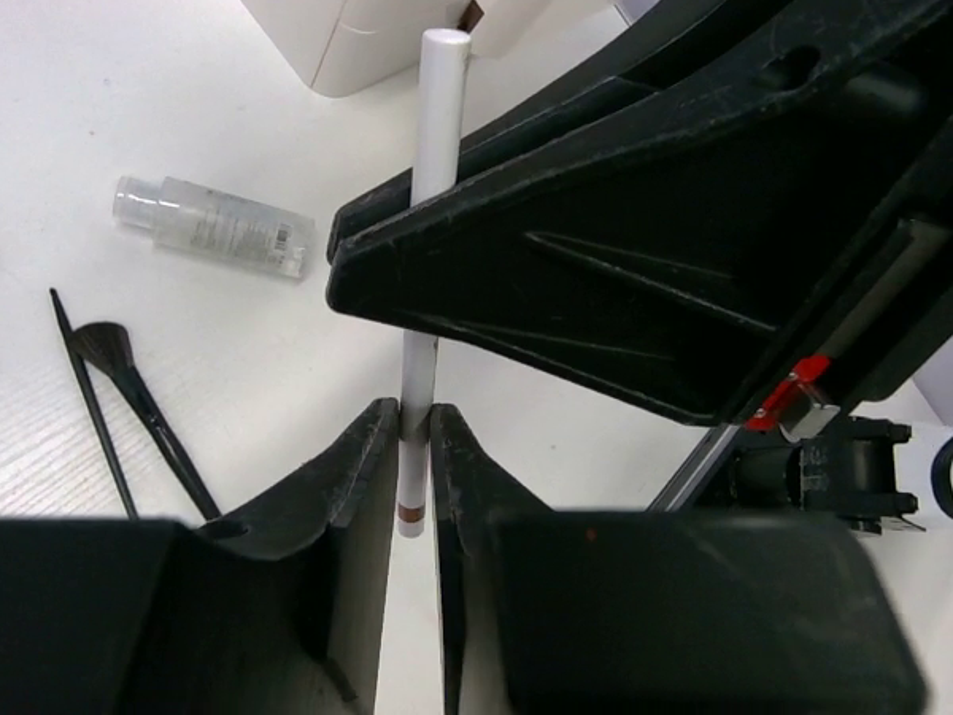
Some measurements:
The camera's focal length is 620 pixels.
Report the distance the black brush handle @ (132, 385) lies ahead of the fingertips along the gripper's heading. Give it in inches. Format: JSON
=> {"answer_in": 5}
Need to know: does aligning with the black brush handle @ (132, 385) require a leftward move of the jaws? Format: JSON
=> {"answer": true}
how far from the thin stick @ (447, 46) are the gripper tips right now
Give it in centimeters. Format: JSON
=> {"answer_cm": 8}
